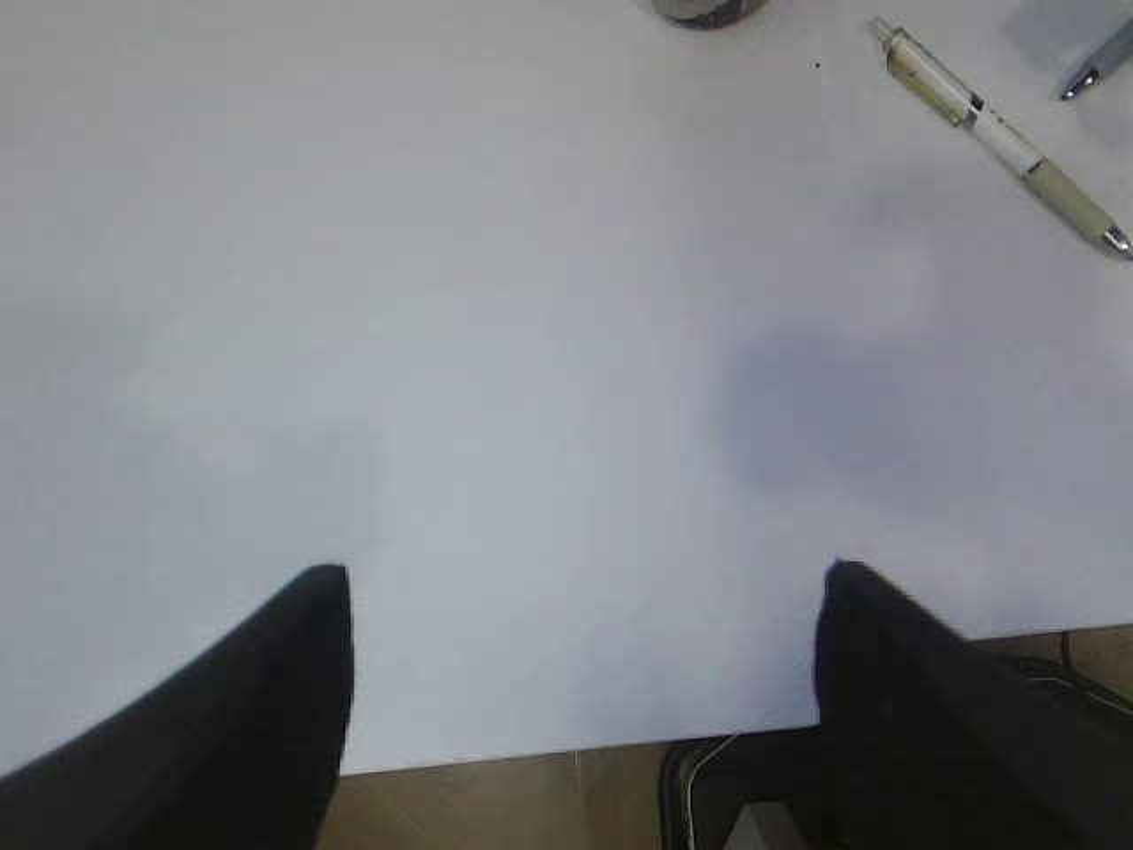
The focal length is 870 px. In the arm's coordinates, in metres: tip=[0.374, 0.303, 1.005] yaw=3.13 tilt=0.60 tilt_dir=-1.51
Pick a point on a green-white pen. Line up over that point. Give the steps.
Green-white pen: pixel (1001, 133)
Spot straight below the gripper: (600, 607)
Offset right in the image: about 0.168 m
Offset up in the image: about 0.198 m
Image right, in the arm's axes = (cos(yaw), sin(yaw)) = (cos(3.13), sin(3.13)) = (-1.000, 0.012)
Image up, in the arm's axes = (-sin(yaw), cos(yaw)) = (-0.012, -1.000)
Move = offset right * image right + offset up * image up = 0.168 * (-1.000, 0.012) + 0.198 * (-0.012, -1.000) = (-0.170, -0.196) m
New position = tip + move = (0.374, 0.303) + (-0.170, -0.196) = (0.204, 0.107) m
Length of the move = sqrt((-0.170)^2 + (-0.196)^2) = 0.259 m
Lined up before the move (within 0.02 m)? 0.259 >= 0.02, so no
